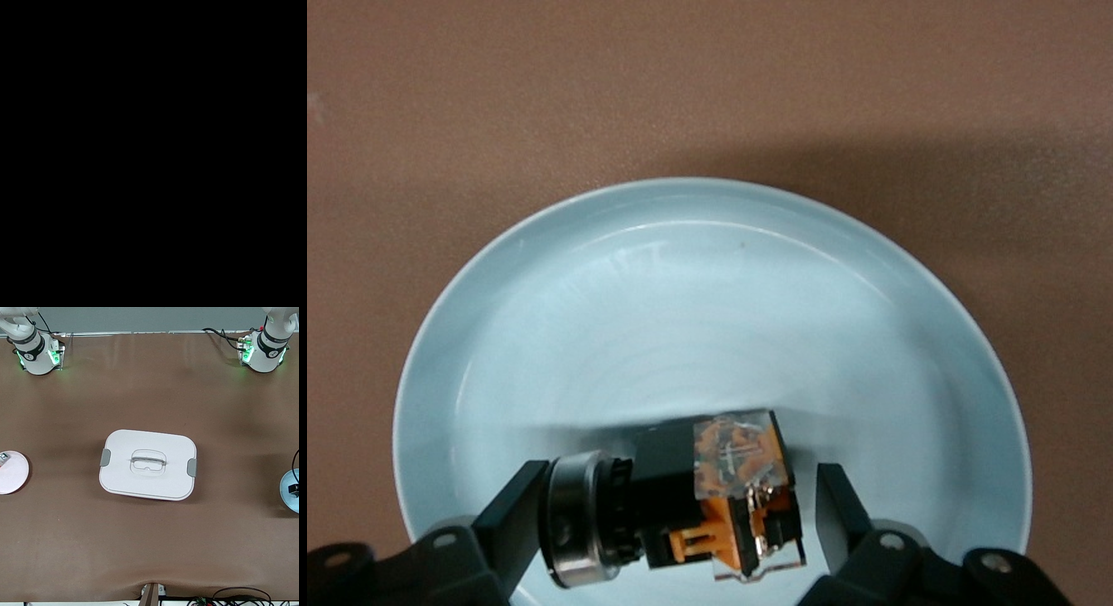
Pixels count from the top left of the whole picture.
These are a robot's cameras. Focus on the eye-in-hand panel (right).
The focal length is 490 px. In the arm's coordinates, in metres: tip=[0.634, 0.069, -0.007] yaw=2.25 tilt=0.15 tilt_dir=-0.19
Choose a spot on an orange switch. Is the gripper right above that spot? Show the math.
Orange switch: pixel (710, 499)
Where the gripper would land: (683, 494)
Error right in the image ≈ 0.014 m
Error up in the image ≈ 0.022 m
Image right, in the arm's axes = (cos(yaw), sin(yaw)) = (cos(2.25), sin(2.25)) = (-0.628, 0.778)
Image up, in the arm's axes = (-sin(yaw), cos(yaw)) = (-0.778, -0.628)
Move = error right × image right + error up × image up = 0.014 × (-0.628, 0.778) + 0.022 × (-0.778, -0.628) = (-0.026, -0.003) m
New position = tip + move = (0.634, 0.069) + (-0.026, -0.003) = (0.608, 0.066) m
Distance to move = √((-0.026)² + (-0.003)²) = 0.026 m
Lined up (within 0.02 m)? 0.026 ≥ 0.02, so no
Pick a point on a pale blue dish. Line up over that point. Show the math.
Pale blue dish: pixel (685, 291)
Where the gripper would land: (683, 494)
Error right in the image ≈ 0.004 m
Error up in the image ≈ 0.070 m
Image right, in the arm's axes = (cos(yaw), sin(yaw)) = (cos(2.25), sin(2.25)) = (-0.628, 0.778)
Image up, in the arm's axes = (-sin(yaw), cos(yaw)) = (-0.778, -0.628)
Move = error right × image right + error up × image up = 0.004 × (-0.628, 0.778) + 0.070 × (-0.778, -0.628) = (-0.057, -0.041) m
New position = tip + move = (0.634, 0.069) + (-0.057, -0.041) = (0.577, 0.028) m
Distance to move = √((-0.057)² + (-0.041)²) = 0.070 m
Lined up before moving (within 0.02 m)? 0.070 ≥ 0.02, so no
